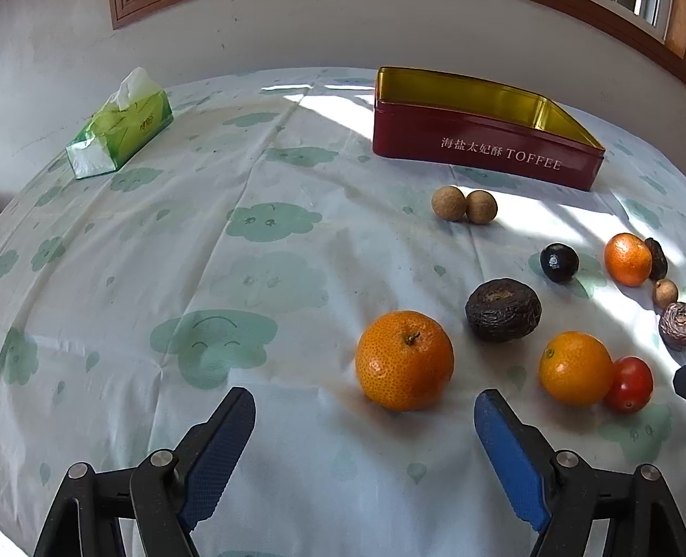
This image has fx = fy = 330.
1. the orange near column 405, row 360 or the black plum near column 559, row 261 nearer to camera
the orange
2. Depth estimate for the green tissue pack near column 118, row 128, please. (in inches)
11.2 inches
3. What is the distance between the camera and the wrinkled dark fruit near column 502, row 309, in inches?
5.2 inches
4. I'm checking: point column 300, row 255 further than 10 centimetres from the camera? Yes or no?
yes
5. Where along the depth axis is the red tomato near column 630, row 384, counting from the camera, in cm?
10.5 centimetres
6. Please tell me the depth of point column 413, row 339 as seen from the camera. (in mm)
120 millimetres
